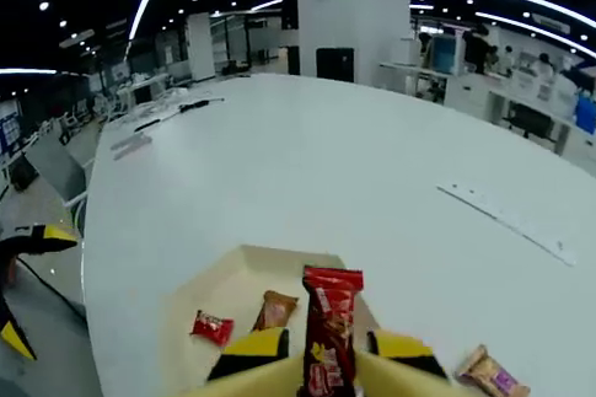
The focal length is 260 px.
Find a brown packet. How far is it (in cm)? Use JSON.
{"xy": [273, 310], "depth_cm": 23.1}
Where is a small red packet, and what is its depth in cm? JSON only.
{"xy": [211, 327], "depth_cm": 21.6}
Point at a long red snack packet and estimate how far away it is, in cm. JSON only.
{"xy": [332, 298], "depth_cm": 13.2}
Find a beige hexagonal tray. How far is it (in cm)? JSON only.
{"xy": [215, 279], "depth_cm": 25.7}
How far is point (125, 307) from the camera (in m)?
0.235
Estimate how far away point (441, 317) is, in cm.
23.9
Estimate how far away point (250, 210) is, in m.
0.381
